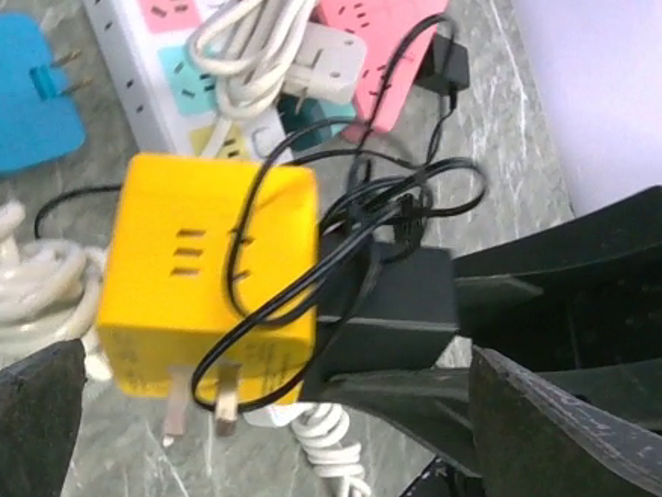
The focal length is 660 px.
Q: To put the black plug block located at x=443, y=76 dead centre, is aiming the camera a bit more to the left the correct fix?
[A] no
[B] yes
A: [A] no
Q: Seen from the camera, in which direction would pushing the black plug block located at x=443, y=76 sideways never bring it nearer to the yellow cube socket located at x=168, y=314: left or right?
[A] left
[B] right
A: [B] right
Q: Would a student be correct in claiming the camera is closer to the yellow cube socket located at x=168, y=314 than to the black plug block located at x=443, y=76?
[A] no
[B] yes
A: [B] yes
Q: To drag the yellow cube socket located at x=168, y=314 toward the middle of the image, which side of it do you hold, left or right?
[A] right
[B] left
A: [A] right
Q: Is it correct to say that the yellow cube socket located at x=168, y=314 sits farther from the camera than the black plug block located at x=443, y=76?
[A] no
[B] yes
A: [A] no
